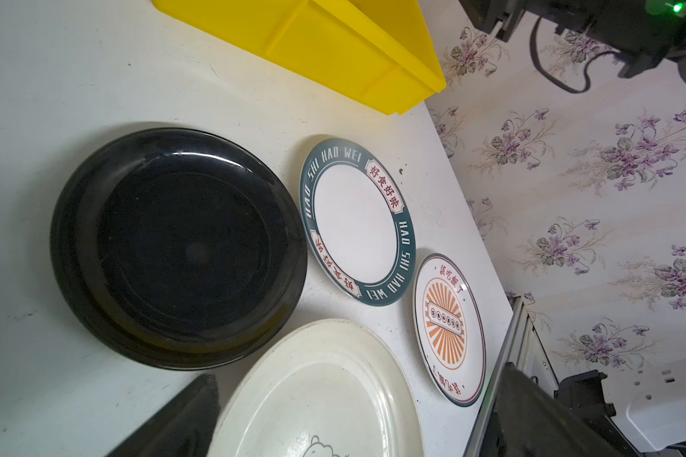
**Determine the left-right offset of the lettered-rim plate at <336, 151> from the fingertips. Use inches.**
Left 0.9 in.

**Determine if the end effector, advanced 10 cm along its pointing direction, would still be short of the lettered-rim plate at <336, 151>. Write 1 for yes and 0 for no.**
1

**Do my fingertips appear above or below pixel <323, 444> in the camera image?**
Above.

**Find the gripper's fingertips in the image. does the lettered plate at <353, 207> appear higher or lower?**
Higher.

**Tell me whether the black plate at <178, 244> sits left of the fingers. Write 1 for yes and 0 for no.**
1

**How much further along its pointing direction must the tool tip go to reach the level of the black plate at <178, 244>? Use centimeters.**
About 10.2 cm.

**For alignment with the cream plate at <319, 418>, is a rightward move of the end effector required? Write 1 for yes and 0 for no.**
0

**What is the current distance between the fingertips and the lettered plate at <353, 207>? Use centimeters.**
About 24.5 cm.

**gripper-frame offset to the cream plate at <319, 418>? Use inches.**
Left 1.2 in, down 5.4 in and forward 3.0 in.

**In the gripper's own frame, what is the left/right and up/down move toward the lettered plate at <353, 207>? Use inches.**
Left 0.2 in and down 1.8 in.

